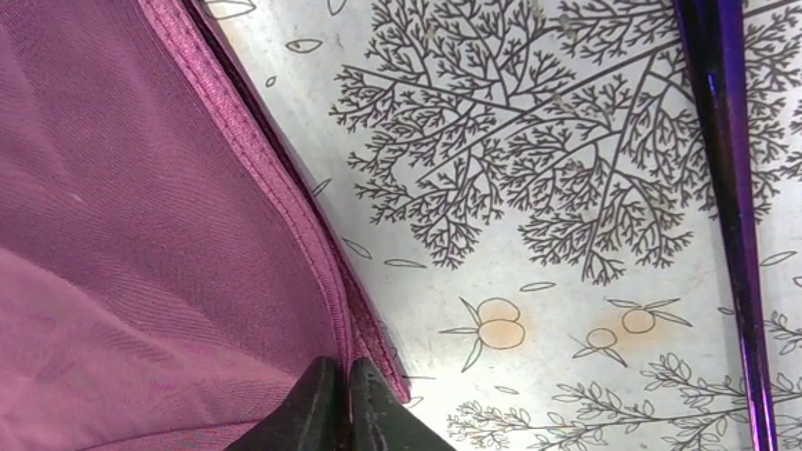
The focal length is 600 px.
**Is the shiny purple utensil at pixel (719, 18) further left than the gripper is?**
No

**What is the depth gap between the gripper fingertips and the shiny purple utensil at pixel (719, 18), along the approach direction only, in centimetres?**
1.5 cm

